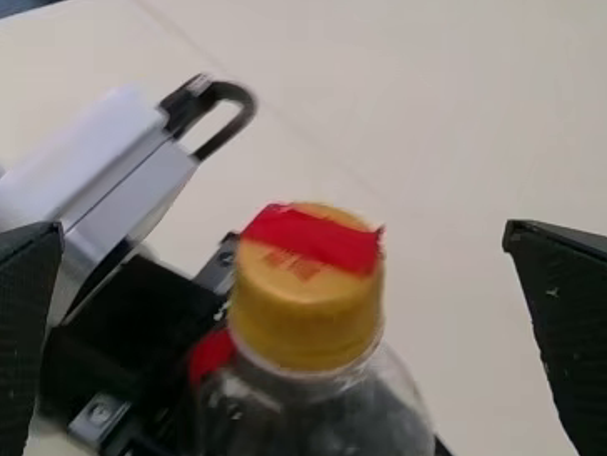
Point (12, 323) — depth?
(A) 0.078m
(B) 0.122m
(A) 0.078m

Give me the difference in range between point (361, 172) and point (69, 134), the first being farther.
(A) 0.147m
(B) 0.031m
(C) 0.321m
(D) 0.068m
(C) 0.321m

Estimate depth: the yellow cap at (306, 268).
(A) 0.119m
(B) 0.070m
(A) 0.119m

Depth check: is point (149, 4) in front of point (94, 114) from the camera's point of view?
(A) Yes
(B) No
(B) No

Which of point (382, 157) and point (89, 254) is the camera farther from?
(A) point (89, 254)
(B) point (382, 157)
(B) point (382, 157)

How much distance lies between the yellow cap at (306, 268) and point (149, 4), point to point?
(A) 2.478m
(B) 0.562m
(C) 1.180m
(B) 0.562m

